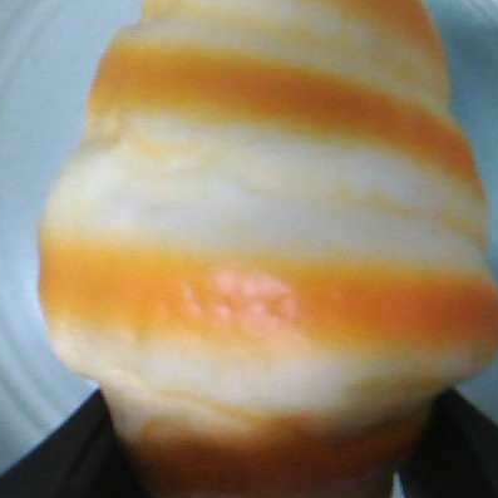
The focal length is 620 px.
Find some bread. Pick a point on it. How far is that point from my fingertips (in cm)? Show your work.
Where the fingertips would meet: pixel (273, 414), depth ≈ 11.7 cm
Bread: pixel (267, 281), depth ≈ 7.9 cm
Forward = object depth - fingertip depth = 7.9 - 11.7 = -3.8 cm
Right of the fingertips ≈ -0.2 cm
Down from the fingertips ≈ -2.7 cm
Total distance = √(forward² + right² + down²) = √((-3.8)² + (-0.2)² + (-2.7)²) = 4.7 cm
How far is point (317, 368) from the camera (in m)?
0.078
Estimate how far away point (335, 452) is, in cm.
8.4
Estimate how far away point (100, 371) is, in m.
0.089
